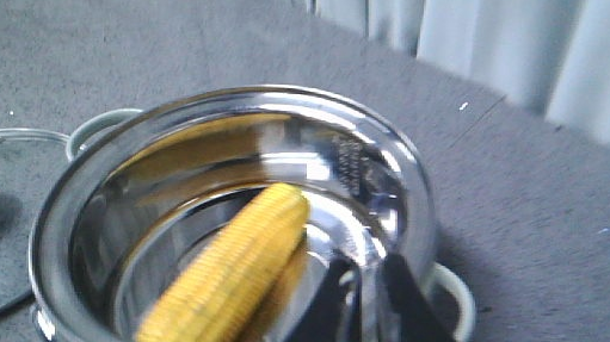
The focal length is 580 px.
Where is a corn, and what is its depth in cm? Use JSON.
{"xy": [196, 321], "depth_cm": 33.1}
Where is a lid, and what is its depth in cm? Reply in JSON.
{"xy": [20, 162], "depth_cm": 57.7}
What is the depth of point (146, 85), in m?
0.677
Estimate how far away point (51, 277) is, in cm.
31.7
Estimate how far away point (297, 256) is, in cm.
42.1
